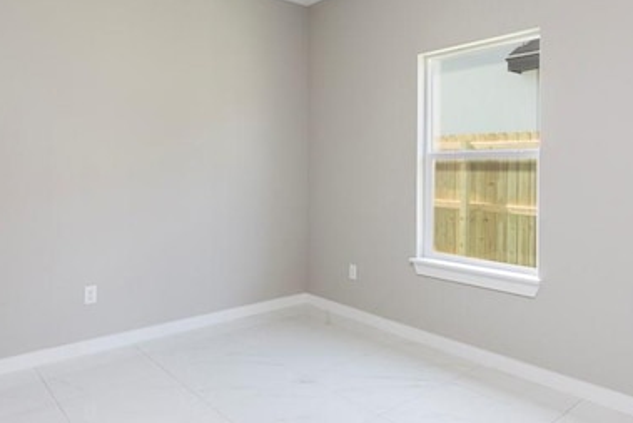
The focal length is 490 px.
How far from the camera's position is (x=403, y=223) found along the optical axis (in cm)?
346

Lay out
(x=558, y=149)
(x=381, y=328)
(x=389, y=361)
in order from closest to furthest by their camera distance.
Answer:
(x=558, y=149) < (x=389, y=361) < (x=381, y=328)

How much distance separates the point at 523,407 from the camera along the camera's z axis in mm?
2477

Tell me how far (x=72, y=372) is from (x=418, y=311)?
7.05 ft

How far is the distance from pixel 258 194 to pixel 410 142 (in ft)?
4.27

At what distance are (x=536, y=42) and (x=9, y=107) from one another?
3.01m

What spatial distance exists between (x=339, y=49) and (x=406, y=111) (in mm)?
872

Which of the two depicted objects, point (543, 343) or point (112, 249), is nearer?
point (543, 343)

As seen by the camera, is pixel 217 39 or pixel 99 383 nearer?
pixel 99 383

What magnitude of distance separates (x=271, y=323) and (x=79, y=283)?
140cm

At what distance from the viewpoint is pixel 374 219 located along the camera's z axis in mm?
3661

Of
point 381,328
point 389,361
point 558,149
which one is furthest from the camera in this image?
point 381,328

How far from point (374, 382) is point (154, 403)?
45.8 inches

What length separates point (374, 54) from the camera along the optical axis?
11.7ft

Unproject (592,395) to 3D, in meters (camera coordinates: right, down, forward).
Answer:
(1.37, 0.90, 2.49)

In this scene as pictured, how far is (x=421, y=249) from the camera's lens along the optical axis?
3388mm

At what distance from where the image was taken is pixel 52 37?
2885 millimetres

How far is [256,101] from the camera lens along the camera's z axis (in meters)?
3.87

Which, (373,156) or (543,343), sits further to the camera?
(373,156)

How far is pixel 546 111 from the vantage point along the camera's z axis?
8.47ft

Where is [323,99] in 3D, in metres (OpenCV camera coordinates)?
(0.06, -0.94, 4.03)

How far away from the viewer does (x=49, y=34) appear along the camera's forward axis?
2.87 metres

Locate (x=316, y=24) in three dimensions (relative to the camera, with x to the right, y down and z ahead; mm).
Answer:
(1, -1588, 4051)
